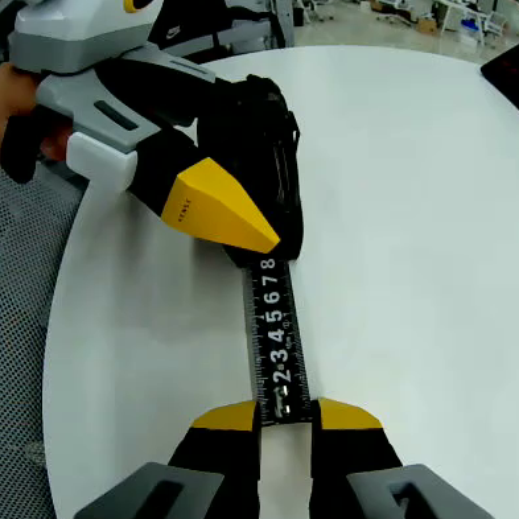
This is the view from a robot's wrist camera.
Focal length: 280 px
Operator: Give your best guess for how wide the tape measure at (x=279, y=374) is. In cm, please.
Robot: 2.3 centimetres.
